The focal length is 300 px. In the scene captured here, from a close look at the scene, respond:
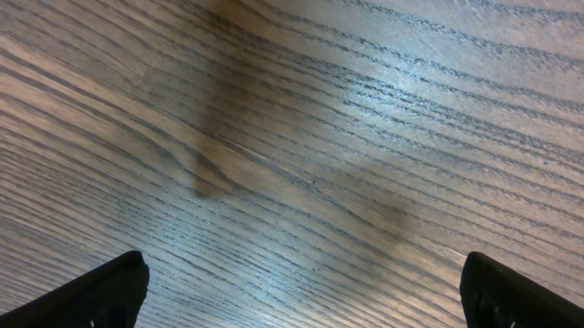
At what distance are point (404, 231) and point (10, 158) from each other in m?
0.163

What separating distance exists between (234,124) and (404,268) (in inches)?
3.81

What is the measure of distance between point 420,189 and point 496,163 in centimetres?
3.2

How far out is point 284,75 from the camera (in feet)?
0.353

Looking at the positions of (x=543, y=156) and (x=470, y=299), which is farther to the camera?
(x=543, y=156)

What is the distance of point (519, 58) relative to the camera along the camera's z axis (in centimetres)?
10.6

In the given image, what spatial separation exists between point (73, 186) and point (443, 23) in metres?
0.155

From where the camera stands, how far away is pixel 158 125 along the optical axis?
0.370 feet

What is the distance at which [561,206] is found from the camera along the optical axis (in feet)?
0.404

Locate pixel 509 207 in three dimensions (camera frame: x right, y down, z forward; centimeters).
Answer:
(9.0, 1.8, 12.3)

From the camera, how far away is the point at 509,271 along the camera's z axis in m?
0.076

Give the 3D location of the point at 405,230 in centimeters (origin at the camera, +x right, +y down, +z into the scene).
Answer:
(4.7, 2.8, 12.6)

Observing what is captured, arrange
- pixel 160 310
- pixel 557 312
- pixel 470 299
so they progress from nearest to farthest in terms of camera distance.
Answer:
1. pixel 557 312
2. pixel 470 299
3. pixel 160 310

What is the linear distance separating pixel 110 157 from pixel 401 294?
138mm

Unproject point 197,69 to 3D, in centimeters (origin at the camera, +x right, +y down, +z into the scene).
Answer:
(-3.5, -3.4, 10.7)

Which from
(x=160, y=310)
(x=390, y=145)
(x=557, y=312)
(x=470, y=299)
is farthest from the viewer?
(x=160, y=310)

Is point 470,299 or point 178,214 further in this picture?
point 178,214

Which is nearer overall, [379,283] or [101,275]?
[101,275]

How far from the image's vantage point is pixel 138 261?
8.8 cm

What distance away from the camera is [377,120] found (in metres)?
0.113

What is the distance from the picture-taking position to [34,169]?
0.385 feet

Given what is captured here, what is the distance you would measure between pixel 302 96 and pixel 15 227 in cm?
13.3

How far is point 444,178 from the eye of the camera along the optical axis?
119 mm
